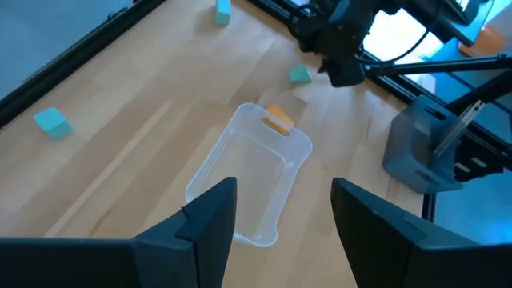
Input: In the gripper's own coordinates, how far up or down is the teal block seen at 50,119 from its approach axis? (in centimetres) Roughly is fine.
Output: down 3
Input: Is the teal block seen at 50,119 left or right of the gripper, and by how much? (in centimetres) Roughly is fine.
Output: left 31
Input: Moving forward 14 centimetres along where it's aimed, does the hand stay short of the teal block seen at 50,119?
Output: yes
